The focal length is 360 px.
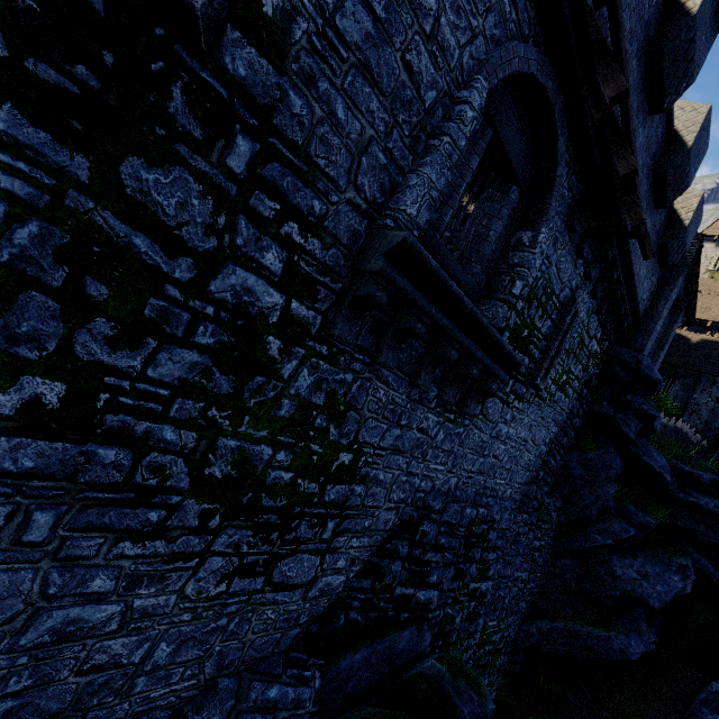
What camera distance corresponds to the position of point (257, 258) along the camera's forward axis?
3461 mm

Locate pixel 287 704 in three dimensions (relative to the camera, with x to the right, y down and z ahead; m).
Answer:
(-1.03, 4.91, 5.11)

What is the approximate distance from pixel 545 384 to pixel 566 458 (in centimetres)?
487

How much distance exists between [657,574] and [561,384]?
8436 mm

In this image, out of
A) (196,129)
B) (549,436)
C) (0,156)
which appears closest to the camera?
(0,156)

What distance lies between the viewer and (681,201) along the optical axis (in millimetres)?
10695

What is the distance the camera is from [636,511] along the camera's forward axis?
13.6 m

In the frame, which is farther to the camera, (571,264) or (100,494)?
(571,264)

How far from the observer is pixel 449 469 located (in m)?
7.40

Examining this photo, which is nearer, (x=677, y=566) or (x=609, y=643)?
(x=609, y=643)

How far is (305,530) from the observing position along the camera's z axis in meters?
5.10

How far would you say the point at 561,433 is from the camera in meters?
11.4

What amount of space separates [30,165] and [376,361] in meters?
3.57

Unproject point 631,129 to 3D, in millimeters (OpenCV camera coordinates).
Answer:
(3872, -3265, 5109)

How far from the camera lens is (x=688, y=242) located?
1096cm

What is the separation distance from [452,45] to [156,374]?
4.85 meters

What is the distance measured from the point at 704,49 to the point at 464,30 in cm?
637

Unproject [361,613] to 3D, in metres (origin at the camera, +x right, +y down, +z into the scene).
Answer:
(0.03, 4.54, 6.41)

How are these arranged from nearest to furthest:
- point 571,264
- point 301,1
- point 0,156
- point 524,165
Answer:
point 0,156, point 301,1, point 524,165, point 571,264

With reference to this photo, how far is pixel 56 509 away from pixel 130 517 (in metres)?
0.61

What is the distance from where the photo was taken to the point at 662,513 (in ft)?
44.3

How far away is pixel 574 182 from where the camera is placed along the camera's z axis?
710 centimetres

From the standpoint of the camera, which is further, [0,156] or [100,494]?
[100,494]
